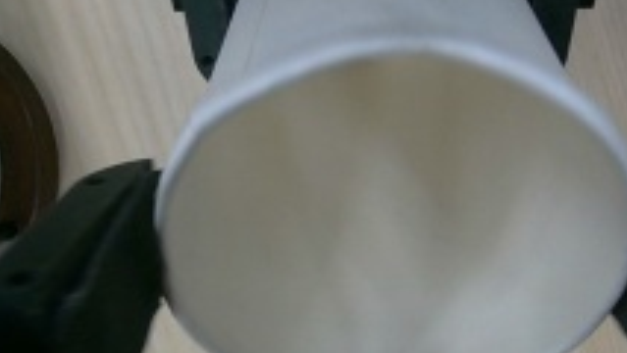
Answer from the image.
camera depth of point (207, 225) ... 8.7 centimeters
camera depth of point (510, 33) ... 6.9 centimeters
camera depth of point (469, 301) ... 9.5 centimeters
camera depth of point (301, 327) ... 9.6 centimeters
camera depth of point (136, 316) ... 7.9 centimeters
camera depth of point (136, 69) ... 22.6 centimeters
